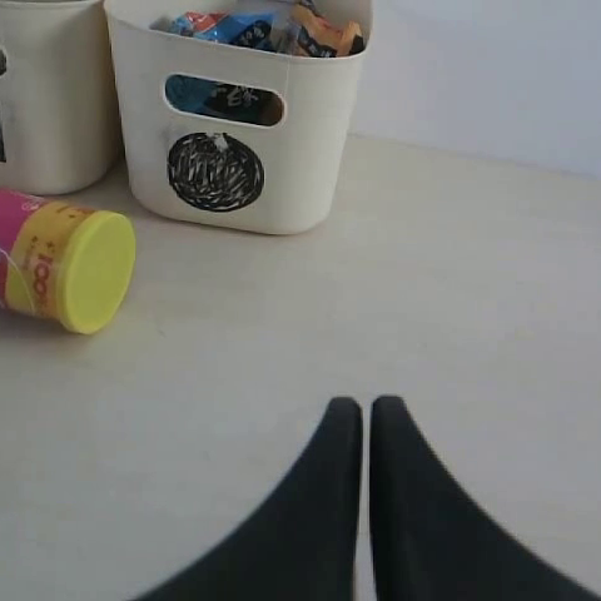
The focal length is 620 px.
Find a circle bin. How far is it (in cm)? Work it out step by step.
Pixel: (246, 139)
Edges: (122, 117), (349, 117)
Size in the image = 349 - 122 = 227 px
True size ~ 15.9 cm
Distance from the camera = focal length * true size / size in the image = 620 * 15.9 / 227 = 43.4 cm
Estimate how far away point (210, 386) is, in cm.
35.2
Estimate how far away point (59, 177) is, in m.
0.47
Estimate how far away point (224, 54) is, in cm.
38.5
